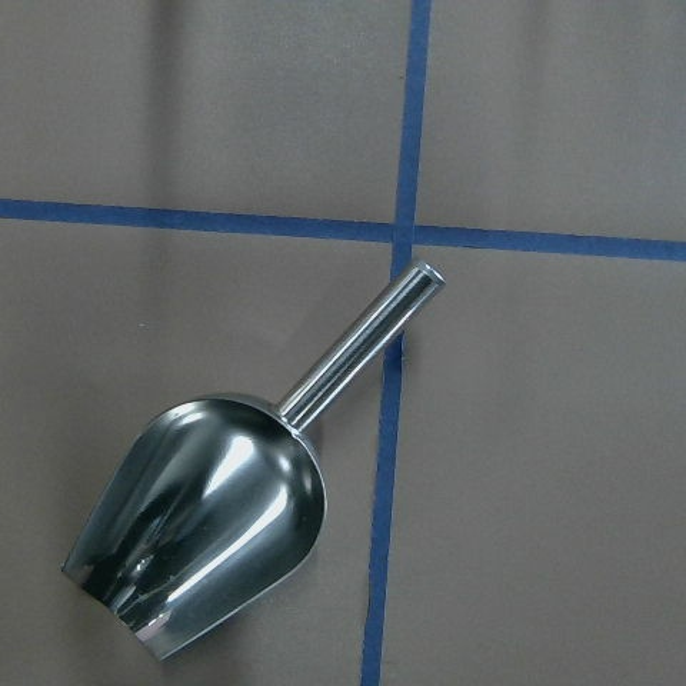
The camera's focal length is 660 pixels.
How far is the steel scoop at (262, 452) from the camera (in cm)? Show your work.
Actual size ~ 23.2 cm
Endpoints: (114, 612), (434, 269)
Size in pixels = sqrt((434 - 114)**2 + (612 - 269)**2) = 469 px
Depth = focal length * actual size / size in pixels = 660 * 23.2 / 469 = 32.6 cm
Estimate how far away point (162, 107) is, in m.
0.34
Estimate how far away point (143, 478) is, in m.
0.32
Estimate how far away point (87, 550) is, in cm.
32.6
